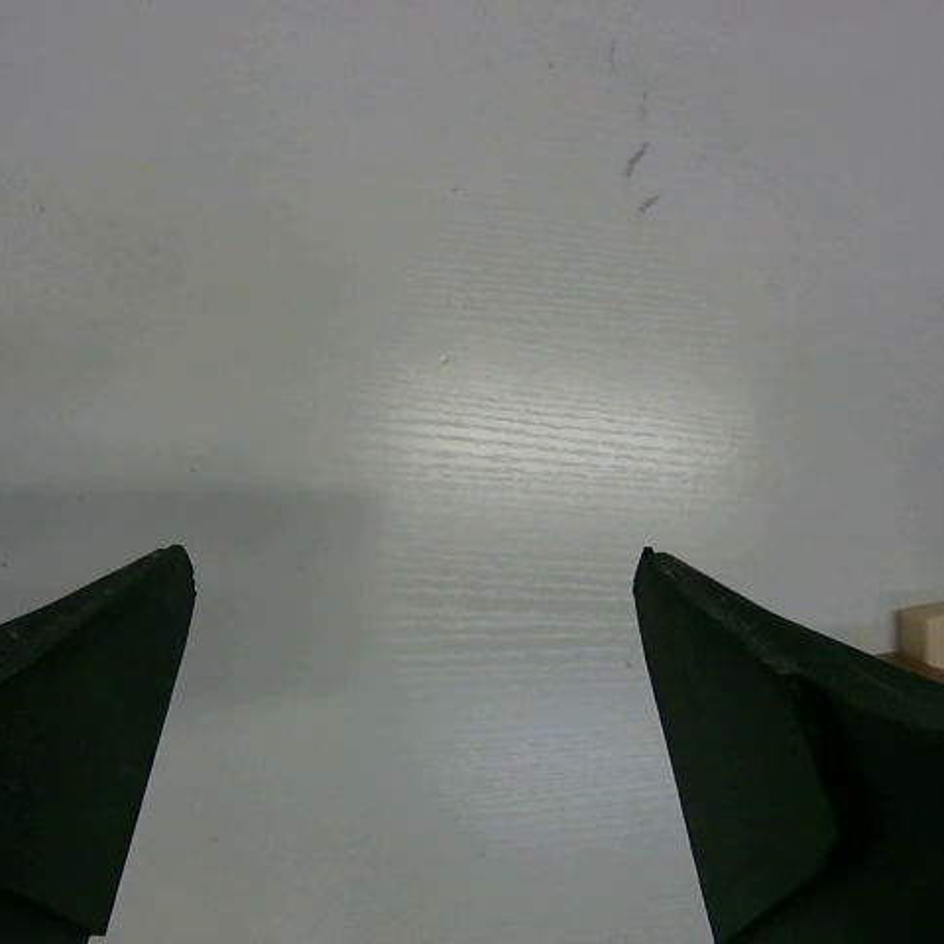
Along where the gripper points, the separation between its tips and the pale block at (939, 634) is 7.4 centimetres.
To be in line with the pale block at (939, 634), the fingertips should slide 21.8 centimetres to the right.
